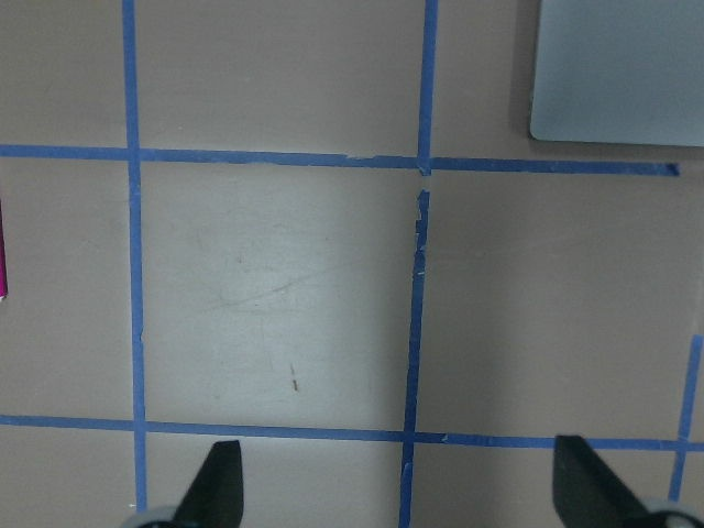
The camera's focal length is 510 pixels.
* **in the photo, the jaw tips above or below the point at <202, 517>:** above
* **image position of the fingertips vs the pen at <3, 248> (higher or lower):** lower
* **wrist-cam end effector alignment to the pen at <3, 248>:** 0.314 m left / 0.042 m up
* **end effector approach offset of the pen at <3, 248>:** 0.278 m
